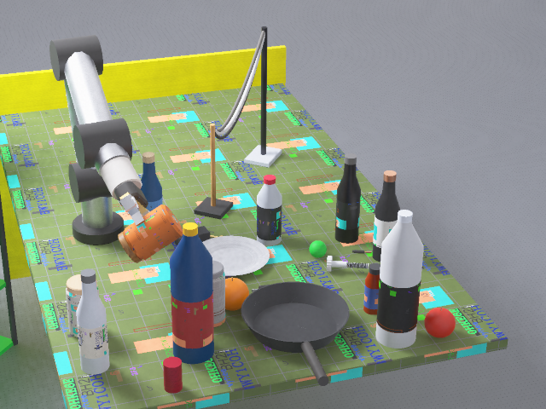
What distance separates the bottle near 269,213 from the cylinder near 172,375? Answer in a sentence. I get 63 centimetres.
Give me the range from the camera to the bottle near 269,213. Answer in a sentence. I'd say 276 centimetres.
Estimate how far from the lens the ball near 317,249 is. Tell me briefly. Roughly 273 centimetres.
